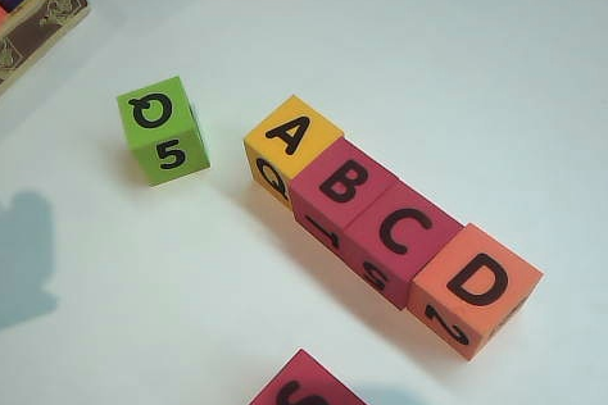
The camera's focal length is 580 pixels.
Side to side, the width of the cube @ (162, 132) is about 51 millimetres.
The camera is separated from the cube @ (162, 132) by 416 millimetres.
